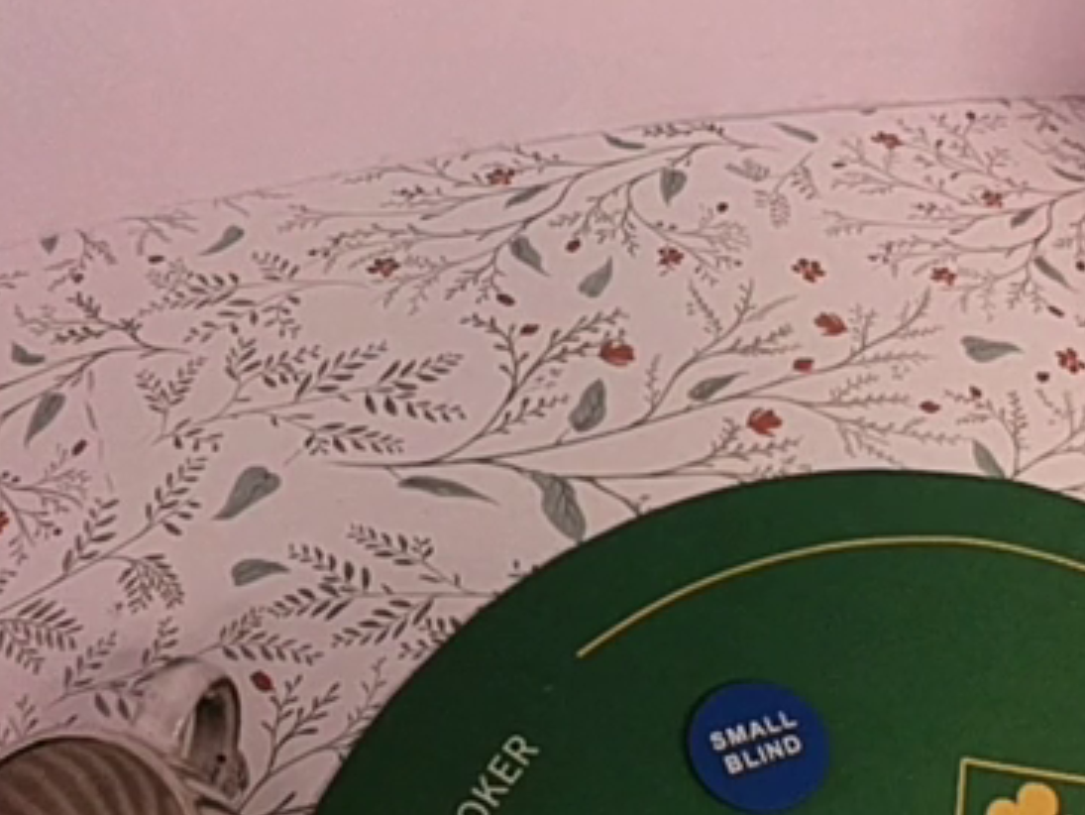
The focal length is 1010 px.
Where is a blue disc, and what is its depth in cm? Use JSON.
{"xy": [756, 739], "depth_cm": 33.9}
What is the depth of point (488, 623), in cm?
36.2
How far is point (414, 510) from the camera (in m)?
0.39
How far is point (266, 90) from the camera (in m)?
0.47
